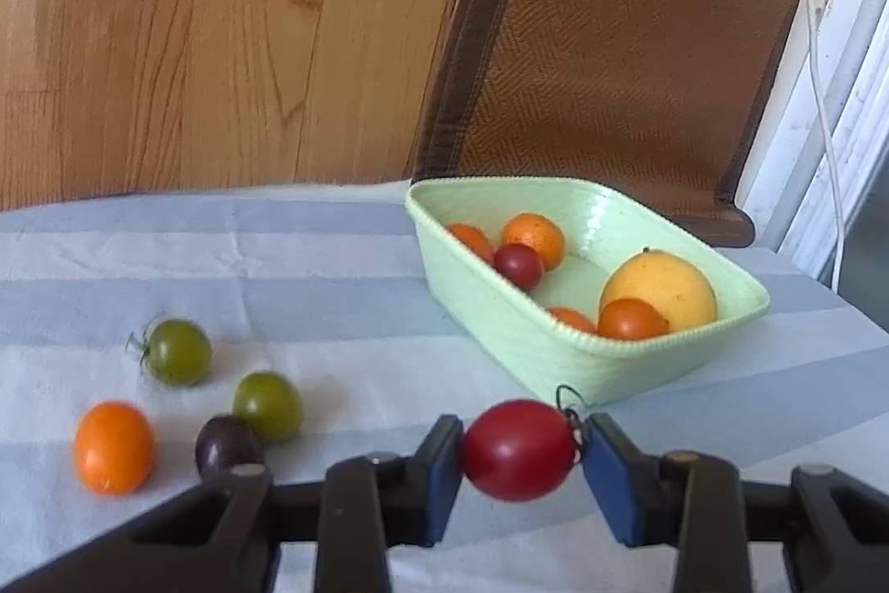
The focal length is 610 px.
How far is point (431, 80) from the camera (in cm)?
42.7
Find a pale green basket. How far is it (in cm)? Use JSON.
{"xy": [559, 356], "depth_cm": 25.6}
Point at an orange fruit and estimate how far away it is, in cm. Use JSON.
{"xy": [114, 447], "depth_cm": 16.0}
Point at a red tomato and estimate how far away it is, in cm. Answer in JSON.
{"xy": [518, 449], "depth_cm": 13.9}
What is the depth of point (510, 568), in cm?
20.0
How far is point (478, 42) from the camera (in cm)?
41.7
